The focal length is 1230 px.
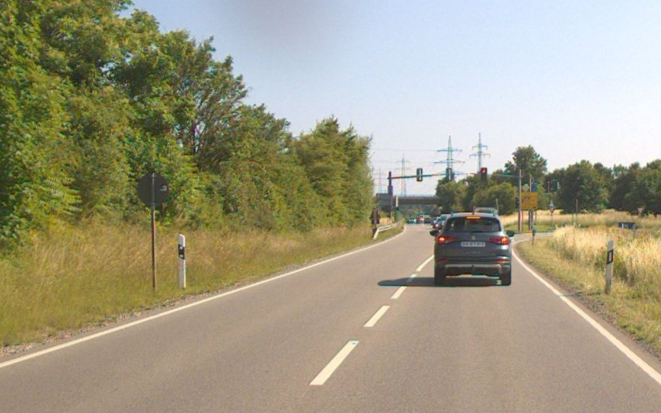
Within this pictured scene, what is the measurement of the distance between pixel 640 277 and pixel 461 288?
5.40 meters

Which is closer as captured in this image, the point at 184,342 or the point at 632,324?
the point at 184,342

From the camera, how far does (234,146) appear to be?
156ft

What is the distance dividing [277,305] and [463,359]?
8276 millimetres

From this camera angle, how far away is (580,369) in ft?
40.5

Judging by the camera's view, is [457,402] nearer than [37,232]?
Yes

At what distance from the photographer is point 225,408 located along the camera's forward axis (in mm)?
9964

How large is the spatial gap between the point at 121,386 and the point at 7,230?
14308mm

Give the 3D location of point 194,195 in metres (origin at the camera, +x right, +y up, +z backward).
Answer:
(-4.24, 0.33, -39.72)

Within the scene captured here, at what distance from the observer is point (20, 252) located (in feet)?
83.8

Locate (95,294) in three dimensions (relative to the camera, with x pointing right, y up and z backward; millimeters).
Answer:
(-3787, -1370, -20712)

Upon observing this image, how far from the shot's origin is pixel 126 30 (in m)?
35.9

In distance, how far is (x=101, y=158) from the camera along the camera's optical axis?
3273 centimetres

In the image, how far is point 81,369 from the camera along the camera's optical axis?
12.4 meters

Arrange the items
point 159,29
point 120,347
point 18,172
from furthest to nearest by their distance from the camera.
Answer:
point 159,29
point 18,172
point 120,347

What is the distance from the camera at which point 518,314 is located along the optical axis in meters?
19.2

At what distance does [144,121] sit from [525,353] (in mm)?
24866

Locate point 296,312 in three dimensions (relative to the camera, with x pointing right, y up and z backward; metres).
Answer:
(-0.52, -1.59, -19.53)

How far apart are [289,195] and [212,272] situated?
34765 millimetres

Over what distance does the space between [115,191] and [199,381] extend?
21.8 m

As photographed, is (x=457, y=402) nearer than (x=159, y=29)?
Yes

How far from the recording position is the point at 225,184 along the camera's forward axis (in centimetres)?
4825

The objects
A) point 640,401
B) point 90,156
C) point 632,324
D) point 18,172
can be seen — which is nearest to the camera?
point 640,401
